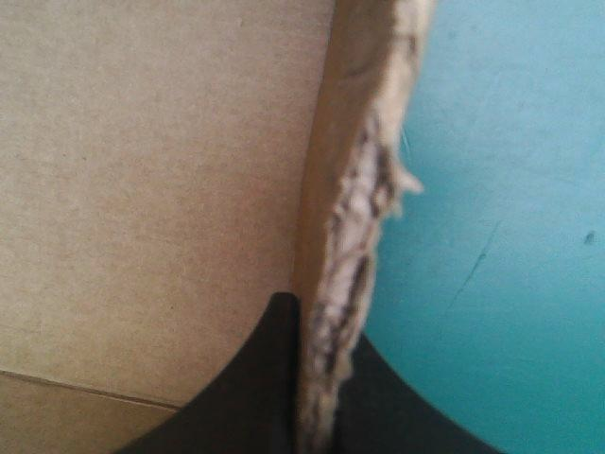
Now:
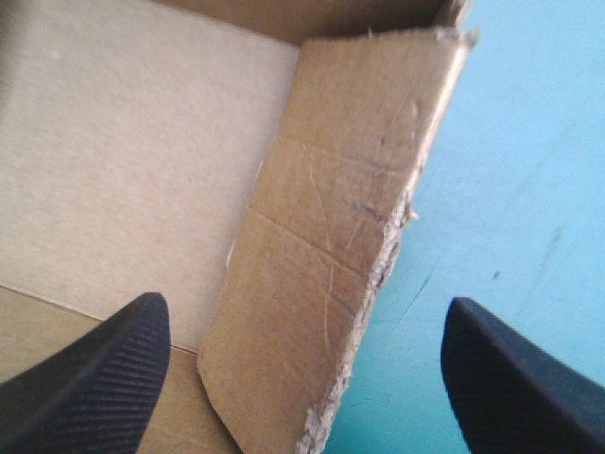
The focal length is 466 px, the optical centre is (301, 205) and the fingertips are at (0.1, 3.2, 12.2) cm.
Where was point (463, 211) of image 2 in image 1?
[532, 153]
